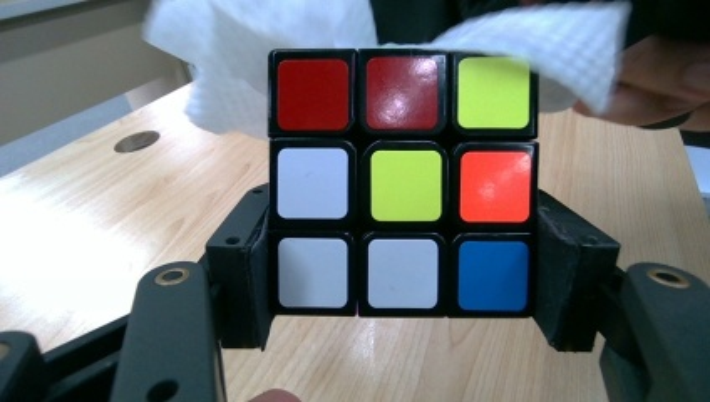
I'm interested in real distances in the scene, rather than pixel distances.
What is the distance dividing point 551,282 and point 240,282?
65mm

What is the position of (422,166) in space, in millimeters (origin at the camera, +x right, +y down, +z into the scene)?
(15, -7, 79)

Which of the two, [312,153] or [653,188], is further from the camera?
[653,188]

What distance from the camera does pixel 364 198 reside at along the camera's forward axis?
3.19 inches

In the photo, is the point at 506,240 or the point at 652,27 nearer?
the point at 506,240

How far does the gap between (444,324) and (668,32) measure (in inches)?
6.14

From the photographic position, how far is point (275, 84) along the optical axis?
0.256 ft

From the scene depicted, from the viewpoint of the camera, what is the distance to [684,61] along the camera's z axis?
12.1 centimetres

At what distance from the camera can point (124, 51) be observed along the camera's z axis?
153.1 cm

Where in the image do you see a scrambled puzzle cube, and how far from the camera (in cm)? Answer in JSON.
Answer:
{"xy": [404, 181], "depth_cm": 8.0}

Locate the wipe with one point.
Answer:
[252, 51]

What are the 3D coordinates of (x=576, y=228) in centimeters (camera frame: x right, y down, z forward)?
(4.7, 0.6, 7.6)

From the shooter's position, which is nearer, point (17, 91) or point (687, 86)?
point (687, 86)

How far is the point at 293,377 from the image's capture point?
182 millimetres

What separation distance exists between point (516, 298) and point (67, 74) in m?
1.761

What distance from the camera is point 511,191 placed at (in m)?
0.080

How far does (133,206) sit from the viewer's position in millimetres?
312

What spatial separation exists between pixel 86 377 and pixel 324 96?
0.217 ft

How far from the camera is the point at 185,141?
1.311ft
